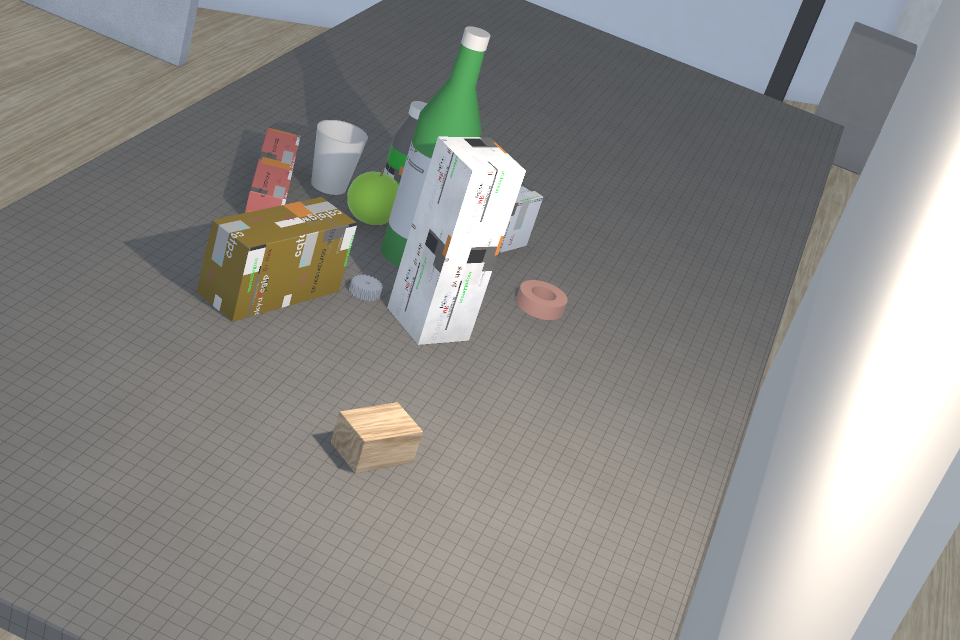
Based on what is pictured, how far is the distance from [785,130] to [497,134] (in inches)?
26.47

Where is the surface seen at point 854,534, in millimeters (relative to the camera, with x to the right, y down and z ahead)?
(266, 152, 999)

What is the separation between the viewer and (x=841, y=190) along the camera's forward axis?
416.2 centimetres

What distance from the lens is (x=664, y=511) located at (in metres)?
1.44

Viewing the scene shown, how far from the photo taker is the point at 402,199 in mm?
1689

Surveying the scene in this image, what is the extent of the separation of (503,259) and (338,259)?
0.29 m

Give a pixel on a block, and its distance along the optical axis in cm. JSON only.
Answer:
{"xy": [376, 437], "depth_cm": 134.2}

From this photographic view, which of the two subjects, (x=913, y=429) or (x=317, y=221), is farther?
(x=317, y=221)

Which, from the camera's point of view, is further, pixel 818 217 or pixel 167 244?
pixel 818 217

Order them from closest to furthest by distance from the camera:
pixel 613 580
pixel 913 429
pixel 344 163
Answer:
1. pixel 913 429
2. pixel 613 580
3. pixel 344 163

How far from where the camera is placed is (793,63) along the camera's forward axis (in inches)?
144.64

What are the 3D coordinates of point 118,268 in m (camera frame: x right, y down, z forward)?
(-0.395, -0.056, 1.537)

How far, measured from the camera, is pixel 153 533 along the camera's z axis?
1200 millimetres

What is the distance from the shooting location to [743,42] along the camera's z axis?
4.57 m

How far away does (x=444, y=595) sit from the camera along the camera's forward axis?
48.79 inches

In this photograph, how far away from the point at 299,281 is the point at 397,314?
0.401 feet

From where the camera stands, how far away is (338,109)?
2.07m

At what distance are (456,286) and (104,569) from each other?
55.1 centimetres
